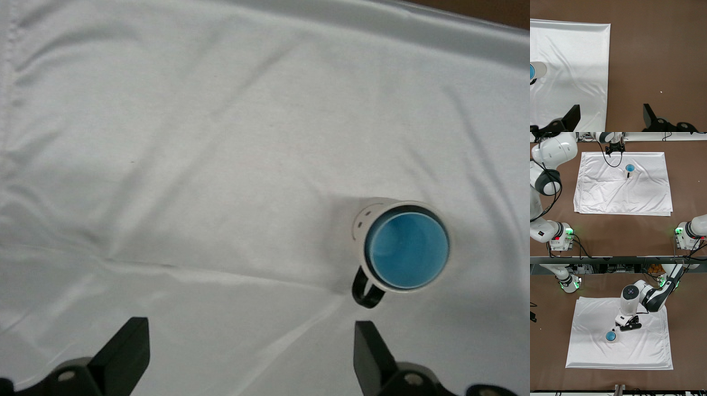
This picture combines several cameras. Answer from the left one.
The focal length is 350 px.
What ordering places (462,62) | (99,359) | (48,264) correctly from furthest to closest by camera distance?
1. (48,264)
2. (462,62)
3. (99,359)

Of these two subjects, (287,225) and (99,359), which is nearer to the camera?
(99,359)

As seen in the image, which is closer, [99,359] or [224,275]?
[99,359]

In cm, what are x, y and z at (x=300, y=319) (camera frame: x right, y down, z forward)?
(4.4, 15.2, 43.2)

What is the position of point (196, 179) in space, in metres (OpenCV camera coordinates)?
(-0.082, -0.022, 0.421)

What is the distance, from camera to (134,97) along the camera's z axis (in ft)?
1.363

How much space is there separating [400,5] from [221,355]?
47.0 centimetres

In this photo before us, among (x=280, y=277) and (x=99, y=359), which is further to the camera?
(x=280, y=277)

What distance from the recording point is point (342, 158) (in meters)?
0.415

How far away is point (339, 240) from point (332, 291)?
65mm

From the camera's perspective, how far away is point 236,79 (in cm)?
41.1

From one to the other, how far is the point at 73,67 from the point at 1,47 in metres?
0.084

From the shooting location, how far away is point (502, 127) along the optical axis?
1.335 feet

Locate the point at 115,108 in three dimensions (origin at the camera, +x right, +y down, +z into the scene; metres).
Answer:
(-0.175, -0.106, 0.417)

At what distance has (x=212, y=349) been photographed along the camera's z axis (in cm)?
43.8

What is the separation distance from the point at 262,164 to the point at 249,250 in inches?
4.13

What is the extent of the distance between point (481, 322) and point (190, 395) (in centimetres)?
38.0

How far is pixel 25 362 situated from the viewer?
445mm

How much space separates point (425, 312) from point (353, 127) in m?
0.246

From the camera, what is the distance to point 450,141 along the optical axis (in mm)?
410

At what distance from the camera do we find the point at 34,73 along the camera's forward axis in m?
0.416

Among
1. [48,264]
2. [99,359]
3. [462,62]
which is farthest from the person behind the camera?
[48,264]

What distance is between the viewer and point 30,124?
0.421 meters
